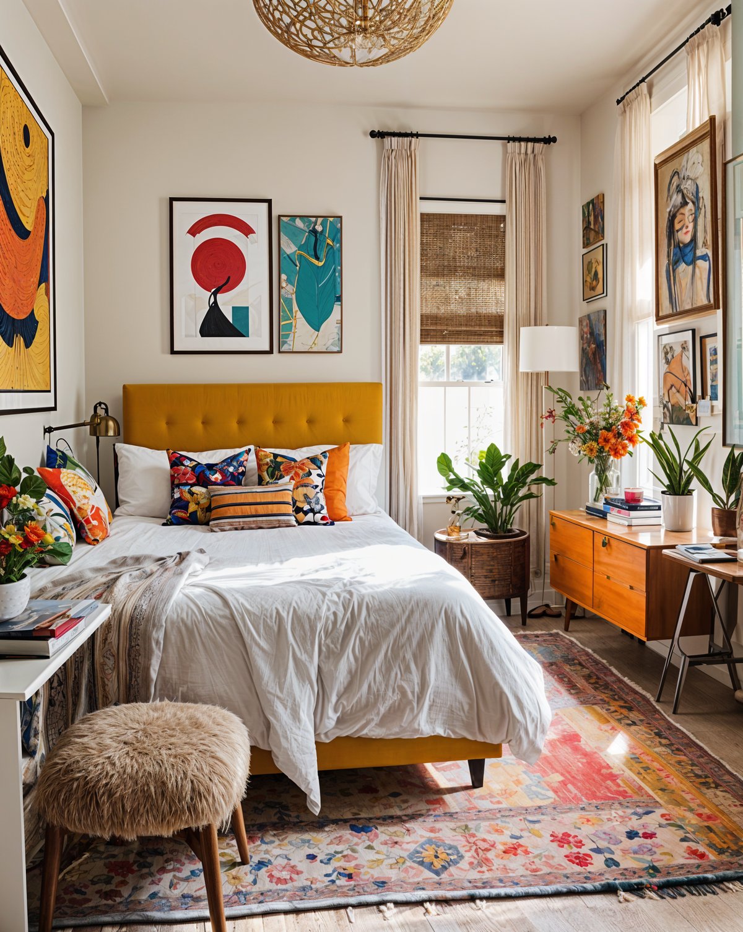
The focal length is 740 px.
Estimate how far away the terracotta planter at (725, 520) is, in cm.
312.7
